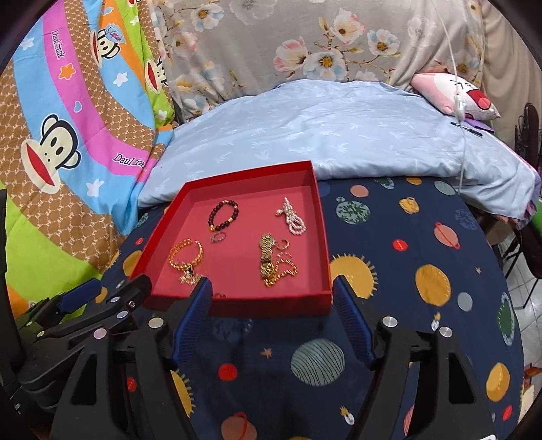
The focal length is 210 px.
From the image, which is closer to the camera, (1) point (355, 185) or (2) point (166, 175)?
(1) point (355, 185)

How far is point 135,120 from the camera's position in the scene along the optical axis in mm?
543

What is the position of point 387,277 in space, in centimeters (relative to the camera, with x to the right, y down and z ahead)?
(13.0, 5.7, 20.7)

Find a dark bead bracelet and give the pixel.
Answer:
[223,215]

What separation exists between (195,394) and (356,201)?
1.101ft

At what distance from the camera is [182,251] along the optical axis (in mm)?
305

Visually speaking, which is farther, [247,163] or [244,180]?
[247,163]

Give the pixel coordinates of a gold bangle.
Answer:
(185, 256)

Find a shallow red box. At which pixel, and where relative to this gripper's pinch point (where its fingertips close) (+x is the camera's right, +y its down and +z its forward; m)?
[237,306], offset (-0.034, 0.039, 0.059)

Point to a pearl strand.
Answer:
[293, 220]

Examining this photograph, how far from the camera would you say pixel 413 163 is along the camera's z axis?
31.3 centimetres

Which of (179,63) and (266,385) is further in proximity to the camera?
(179,63)

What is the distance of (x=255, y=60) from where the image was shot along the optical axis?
791mm

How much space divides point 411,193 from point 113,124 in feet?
2.760

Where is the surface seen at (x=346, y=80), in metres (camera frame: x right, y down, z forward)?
(0.380, -0.757, 0.830)

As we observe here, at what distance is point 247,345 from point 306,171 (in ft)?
0.913

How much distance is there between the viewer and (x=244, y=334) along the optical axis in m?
0.196

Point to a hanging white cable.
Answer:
(457, 85)

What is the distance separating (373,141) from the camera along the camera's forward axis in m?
0.389

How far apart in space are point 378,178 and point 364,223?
0.129m

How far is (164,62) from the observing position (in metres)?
0.667

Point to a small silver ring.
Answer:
(219,237)

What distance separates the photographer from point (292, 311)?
189 mm
